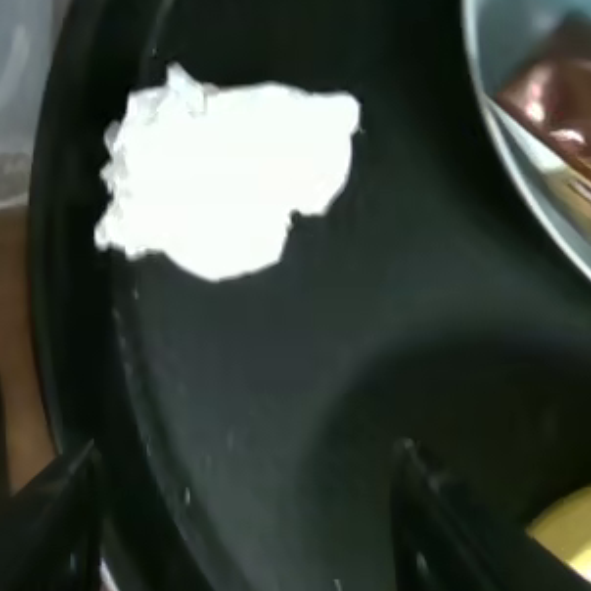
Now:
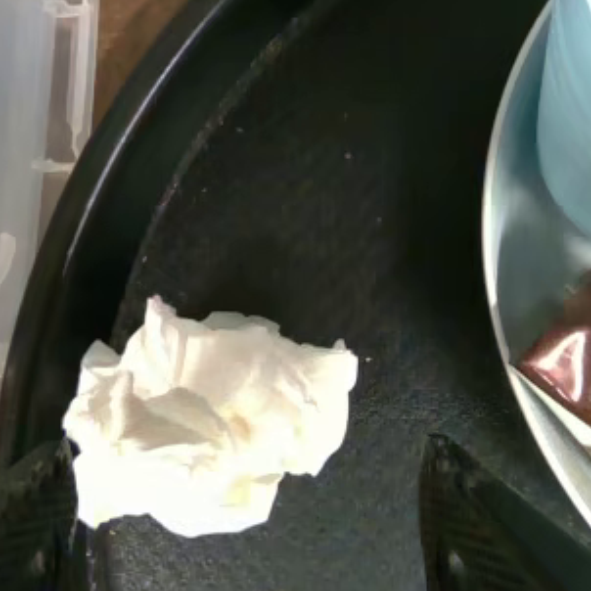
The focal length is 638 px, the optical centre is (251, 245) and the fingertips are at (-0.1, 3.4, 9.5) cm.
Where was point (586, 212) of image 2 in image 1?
out of view
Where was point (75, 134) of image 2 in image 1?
out of view
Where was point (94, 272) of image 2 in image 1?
[105, 66]
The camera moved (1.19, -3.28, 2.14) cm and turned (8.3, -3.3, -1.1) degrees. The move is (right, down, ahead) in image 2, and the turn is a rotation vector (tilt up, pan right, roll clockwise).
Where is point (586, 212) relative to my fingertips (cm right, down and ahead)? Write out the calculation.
In image 1: out of view, so can't triangulate
Depth by eye ≈ 12.3 cm
Right of the camera = (x − centre x) × depth ÷ focal length = (586 − 251) × 12.3 ÷ 638 = 6.5 cm
Down from the camera = (y − centre y) × depth ÷ focal length = (212 − 245) × 12.3 ÷ 638 = -0.6 cm
From the fingertips = (right, down, depth) − fingertips = (6.5, -0.6, 12.3) − (-0.1, 3.4, 9.5) = (6.6, -4.0, 2.8) cm
Between the fingers? no
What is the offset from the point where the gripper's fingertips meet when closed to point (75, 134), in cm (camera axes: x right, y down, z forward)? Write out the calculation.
In image 1: out of view, so can't triangulate
Depth by eye ≈ 17.5 cm
Right of the camera = (x − centre x) × depth ÷ focal length = (75 − 251) × 17.5 ÷ 638 = -4.8 cm
Down from the camera = (y − centre y) × depth ÷ focal length = (134 − 245) × 17.5 ÷ 638 = -3.0 cm
From the fingertips = (right, down, depth) − fingertips = (-4.8, -3.0, 17.5) − (-0.1, 3.4, 9.5) = (-4.7, -6.4, 8.0) cm
Between the fingers? no
